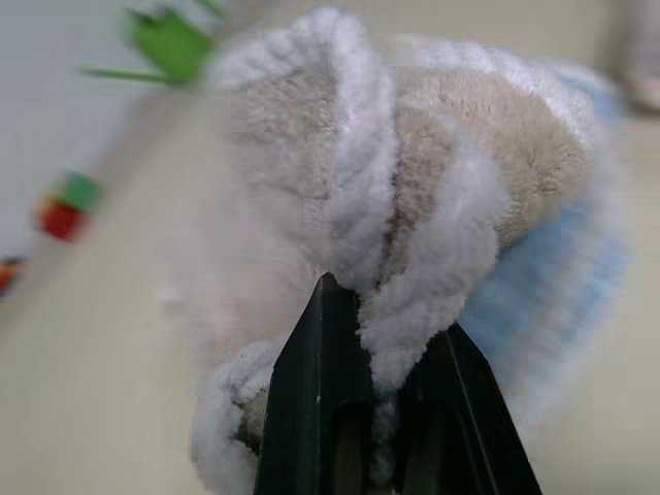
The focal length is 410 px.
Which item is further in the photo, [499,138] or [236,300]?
[236,300]

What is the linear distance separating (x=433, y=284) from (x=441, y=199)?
1.3 cm

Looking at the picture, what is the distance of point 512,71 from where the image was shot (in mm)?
92

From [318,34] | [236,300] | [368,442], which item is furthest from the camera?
[236,300]

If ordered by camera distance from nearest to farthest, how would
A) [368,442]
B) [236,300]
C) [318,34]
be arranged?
[368,442], [318,34], [236,300]

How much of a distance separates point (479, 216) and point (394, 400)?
31 mm

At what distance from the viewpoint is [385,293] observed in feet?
0.216

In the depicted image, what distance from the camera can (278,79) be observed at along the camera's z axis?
0.089m

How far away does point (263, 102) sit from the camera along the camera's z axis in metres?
0.093

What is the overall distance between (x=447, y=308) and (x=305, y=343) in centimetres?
2.3

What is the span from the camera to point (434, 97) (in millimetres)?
84

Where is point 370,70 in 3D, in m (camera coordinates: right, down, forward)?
(0.008, -0.032, 0.074)

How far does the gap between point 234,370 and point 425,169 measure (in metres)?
0.054

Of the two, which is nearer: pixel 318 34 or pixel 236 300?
pixel 318 34

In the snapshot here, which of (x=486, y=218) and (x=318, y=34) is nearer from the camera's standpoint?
(x=486, y=218)

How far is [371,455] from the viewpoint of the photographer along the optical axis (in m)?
0.065

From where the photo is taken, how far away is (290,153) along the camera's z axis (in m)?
0.092

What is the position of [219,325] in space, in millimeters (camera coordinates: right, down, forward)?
(-32, 23, 121)

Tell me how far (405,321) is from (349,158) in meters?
0.029

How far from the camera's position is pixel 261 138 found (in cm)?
9.7

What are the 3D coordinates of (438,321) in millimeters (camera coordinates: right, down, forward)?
(17, 11, 63)

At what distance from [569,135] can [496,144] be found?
0.065 feet

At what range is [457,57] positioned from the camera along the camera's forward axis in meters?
0.098
